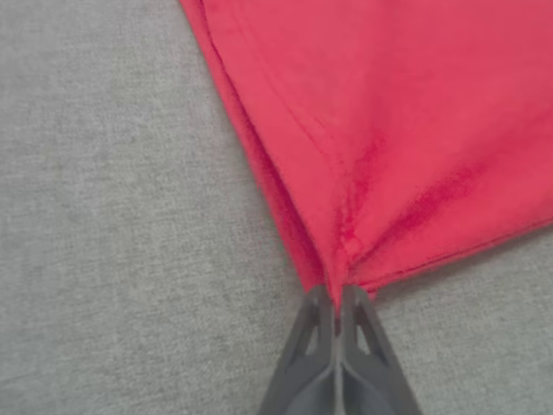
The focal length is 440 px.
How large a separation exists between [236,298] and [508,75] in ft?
0.466

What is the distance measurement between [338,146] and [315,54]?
0.171 feet

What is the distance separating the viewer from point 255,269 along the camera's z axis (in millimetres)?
130

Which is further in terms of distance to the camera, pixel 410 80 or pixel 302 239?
pixel 410 80

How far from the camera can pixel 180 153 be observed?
0.502ft

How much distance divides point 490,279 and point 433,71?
9.0cm

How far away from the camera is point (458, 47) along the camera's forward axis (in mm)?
187

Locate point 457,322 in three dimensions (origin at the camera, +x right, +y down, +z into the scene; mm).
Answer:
(53, 34, 124)

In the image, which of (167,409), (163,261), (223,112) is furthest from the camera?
(223,112)

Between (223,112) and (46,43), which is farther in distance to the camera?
(46,43)

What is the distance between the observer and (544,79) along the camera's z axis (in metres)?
0.175

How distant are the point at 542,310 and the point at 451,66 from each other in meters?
0.104

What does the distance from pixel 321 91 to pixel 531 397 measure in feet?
0.397

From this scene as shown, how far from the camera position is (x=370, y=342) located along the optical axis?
82mm

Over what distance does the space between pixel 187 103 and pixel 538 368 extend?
0.144m

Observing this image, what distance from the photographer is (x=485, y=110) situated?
0.521ft

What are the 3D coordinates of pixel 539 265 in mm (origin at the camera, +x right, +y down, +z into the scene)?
(85, 19, 133)

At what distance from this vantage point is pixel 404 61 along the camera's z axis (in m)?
0.179

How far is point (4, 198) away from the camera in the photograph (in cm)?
14.2

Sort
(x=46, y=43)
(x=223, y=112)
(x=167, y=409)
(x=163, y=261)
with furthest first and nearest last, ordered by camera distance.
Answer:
(x=46, y=43)
(x=223, y=112)
(x=163, y=261)
(x=167, y=409)

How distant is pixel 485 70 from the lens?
0.580ft

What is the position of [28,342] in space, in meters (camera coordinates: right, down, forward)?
(-0.062, 0.034, 0.118)

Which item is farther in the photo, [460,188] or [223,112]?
[223,112]
